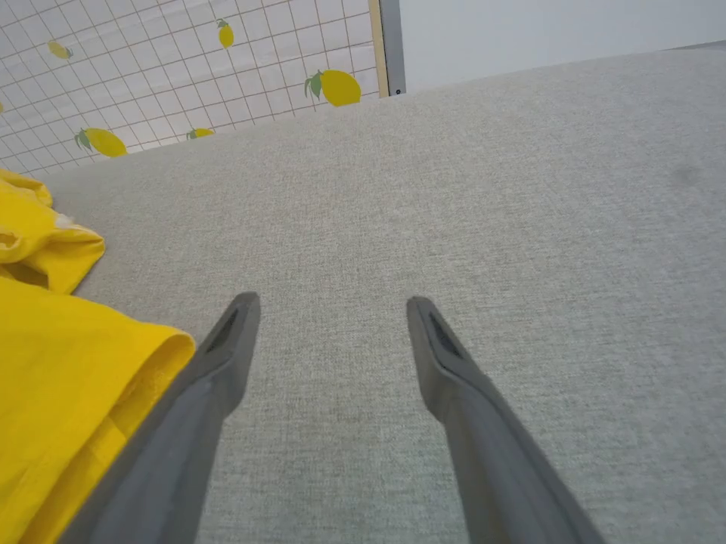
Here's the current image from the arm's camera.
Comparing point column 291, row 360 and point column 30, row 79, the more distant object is point column 30, row 79.
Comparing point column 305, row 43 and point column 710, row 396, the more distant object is point column 305, row 43.
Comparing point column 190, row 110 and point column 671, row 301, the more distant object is point column 190, row 110.
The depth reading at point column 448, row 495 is 0.12 meters.
